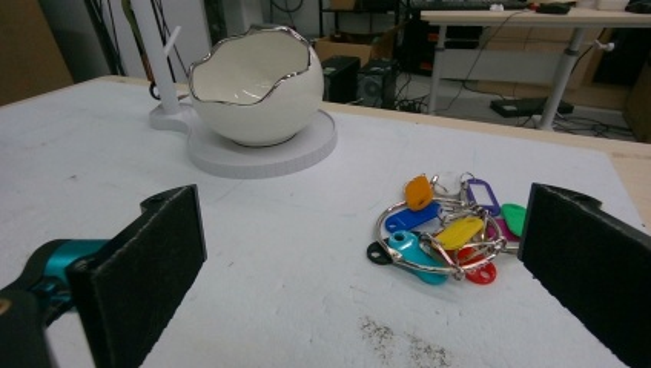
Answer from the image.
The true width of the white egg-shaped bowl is 12.5 centimetres.
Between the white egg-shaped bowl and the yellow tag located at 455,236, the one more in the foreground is the yellow tag.
